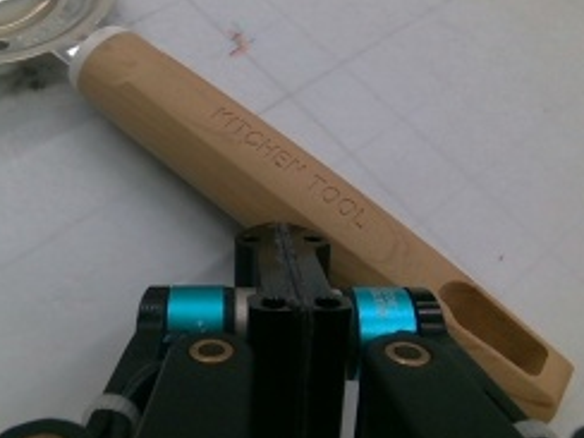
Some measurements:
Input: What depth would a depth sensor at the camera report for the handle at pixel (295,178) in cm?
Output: Around 10.2 cm.
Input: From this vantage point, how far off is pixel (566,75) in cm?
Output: Around 16.1 cm.
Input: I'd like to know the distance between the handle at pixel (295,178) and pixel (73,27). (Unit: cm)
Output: Around 8.7 cm.
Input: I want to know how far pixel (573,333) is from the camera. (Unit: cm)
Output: Around 12.1 cm.
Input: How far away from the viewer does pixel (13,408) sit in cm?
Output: Around 9.3 cm.
